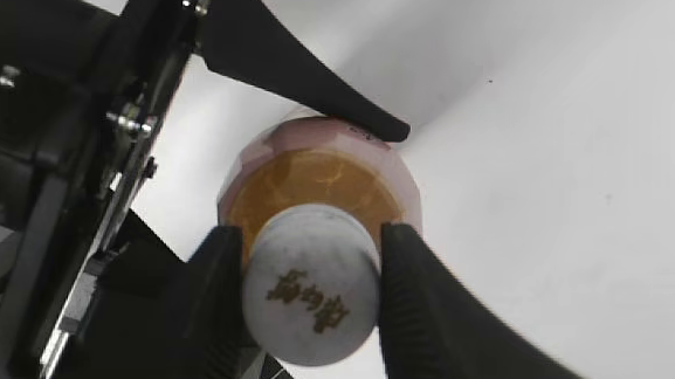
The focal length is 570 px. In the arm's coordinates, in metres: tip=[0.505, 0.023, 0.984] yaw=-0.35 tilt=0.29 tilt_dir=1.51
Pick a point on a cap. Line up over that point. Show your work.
Cap: pixel (310, 284)
Where the gripper would land: (313, 268)
Offset right in the image ≈ -0.001 m
Offset up in the image ≈ -0.001 m
Image right, in the arm's axes = (cos(yaw), sin(yaw)) = (cos(-0.35), sin(-0.35)) = (0.939, -0.343)
Image up, in the arm's axes = (-sin(yaw), cos(yaw)) = (0.343, 0.939)
Move = offset right × image right + offset up × image up = -0.001 × (0.939, -0.343) + (-0.001) × (0.343, 0.939) = (-0.001, -0.001) m
Target = tip + move = (0.505, 0.023) + (-0.001, -0.001) = (0.504, 0.022) m
Length of the move = √((-0.001)² + (-0.001)²) = 0.001 m
Already lined up (within 0.02 m)? 0.001 < 0.02, so yes
